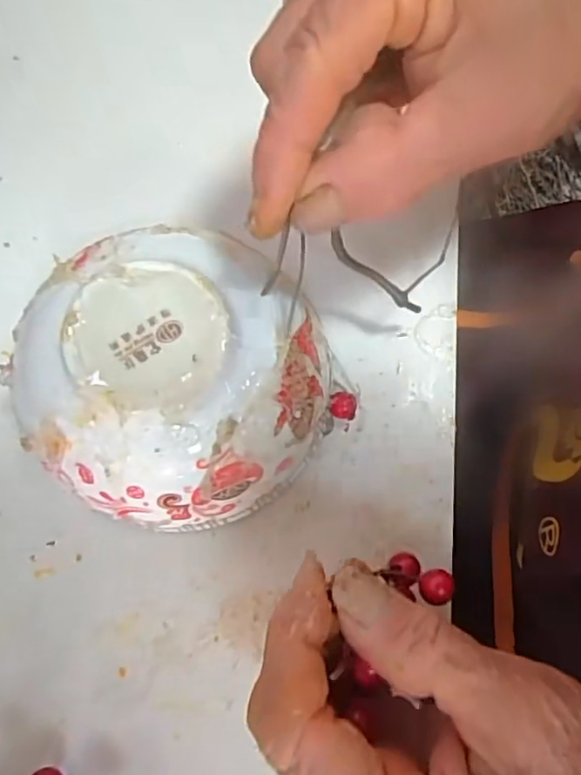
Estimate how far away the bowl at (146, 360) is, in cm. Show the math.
Edge pixels: (1, 378), (332, 378)
Physical size ≈ 11.2 cm
Size in the image = 332 - 1 = 331 px
Focal length ≈ 590 px
Depth = focal length * physical size / size in the image = 590 * 11.2 / 331 = 20.0 cm
